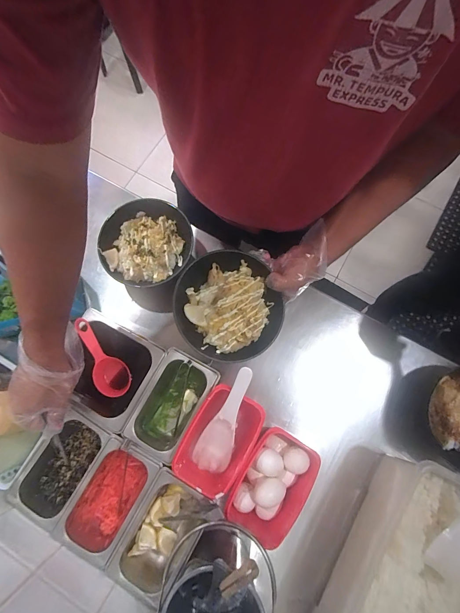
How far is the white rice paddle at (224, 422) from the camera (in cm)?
49.3
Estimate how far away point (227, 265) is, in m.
0.471
